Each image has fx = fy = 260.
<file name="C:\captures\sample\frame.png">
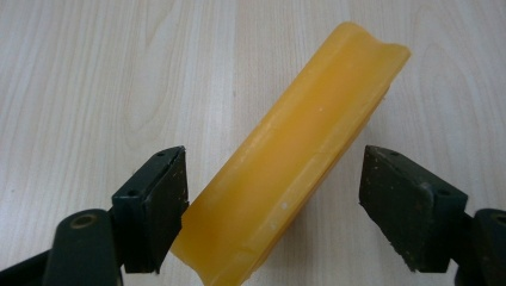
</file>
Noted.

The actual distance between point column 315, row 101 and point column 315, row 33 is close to 11.4 centimeters.
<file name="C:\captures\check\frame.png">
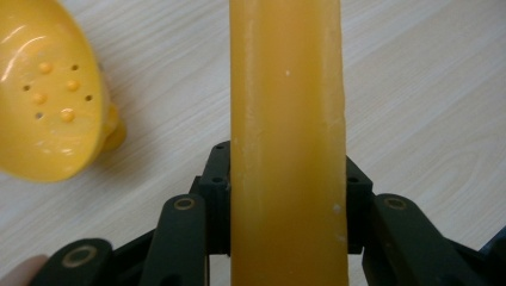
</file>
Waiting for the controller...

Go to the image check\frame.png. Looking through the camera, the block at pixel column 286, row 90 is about 7.0 centimeters away.
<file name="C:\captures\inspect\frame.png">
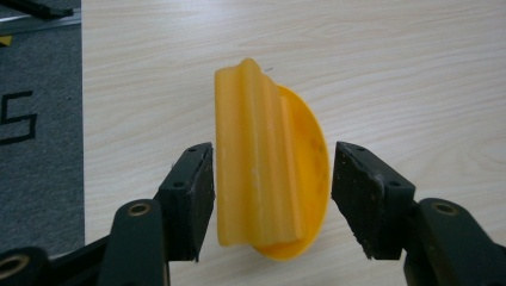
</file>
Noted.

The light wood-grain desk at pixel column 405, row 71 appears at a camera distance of 28.5 centimeters.
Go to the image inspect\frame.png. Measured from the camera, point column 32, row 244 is 78.9 centimeters away.
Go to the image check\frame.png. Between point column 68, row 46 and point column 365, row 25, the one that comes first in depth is point column 68, row 46.
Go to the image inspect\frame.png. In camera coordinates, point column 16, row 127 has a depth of 91.1 centimeters.
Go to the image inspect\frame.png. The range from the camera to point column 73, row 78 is 98.8 centimeters.
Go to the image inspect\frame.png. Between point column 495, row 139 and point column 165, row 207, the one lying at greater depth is point column 495, row 139.
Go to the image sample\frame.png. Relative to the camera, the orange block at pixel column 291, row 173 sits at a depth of 8.5 centimeters.
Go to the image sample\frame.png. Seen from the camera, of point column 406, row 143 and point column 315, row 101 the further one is point column 406, row 143.
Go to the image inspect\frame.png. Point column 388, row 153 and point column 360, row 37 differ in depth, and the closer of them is point column 388, row 153.
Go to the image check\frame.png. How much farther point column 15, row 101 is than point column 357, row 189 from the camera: 6.2 centimeters.
